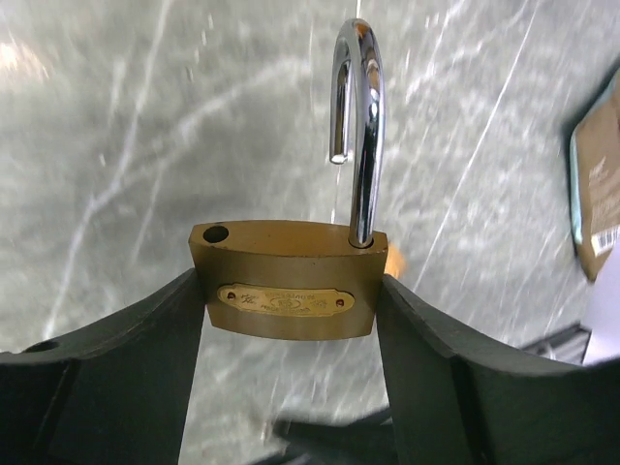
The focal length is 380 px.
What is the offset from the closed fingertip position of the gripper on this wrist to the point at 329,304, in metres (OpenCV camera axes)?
(0.013, 0.007, -0.014)

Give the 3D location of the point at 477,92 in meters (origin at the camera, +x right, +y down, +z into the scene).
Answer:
(0.154, -0.131, 0.345)

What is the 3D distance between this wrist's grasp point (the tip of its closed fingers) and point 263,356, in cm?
16.2

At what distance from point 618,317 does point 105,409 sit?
850 millimetres

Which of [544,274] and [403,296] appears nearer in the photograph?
[403,296]

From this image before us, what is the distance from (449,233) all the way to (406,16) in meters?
0.202

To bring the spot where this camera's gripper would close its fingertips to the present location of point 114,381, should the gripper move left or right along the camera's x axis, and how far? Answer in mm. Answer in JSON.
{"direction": "left", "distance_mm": 33}

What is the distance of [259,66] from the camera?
0.745 ft

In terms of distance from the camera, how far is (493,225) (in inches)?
16.59

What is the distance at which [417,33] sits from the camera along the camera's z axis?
28.8 centimetres

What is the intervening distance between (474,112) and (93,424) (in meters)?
0.373

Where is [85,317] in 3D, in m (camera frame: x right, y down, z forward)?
(-0.125, 0.046, 0.211)

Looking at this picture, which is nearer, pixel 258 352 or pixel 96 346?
pixel 96 346

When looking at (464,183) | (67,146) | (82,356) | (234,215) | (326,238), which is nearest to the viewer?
(82,356)

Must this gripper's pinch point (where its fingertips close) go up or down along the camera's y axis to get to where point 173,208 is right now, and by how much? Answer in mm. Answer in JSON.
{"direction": "up", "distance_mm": 33}

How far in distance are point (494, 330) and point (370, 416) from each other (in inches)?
8.46

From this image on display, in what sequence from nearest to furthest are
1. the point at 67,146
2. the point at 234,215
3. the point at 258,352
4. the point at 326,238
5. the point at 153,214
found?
the point at 326,238
the point at 67,146
the point at 153,214
the point at 234,215
the point at 258,352

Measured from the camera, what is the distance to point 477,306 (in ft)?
1.475

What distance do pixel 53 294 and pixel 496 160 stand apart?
397 mm

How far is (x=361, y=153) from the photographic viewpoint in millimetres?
106

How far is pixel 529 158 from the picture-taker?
427 mm

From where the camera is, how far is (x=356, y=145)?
0.106 meters

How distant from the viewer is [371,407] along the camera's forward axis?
38.7cm

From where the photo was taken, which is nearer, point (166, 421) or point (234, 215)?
point (166, 421)

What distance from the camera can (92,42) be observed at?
0.179 metres

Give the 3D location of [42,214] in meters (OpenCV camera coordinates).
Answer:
(-0.133, -0.010, 0.187)

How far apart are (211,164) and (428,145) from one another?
0.194 metres
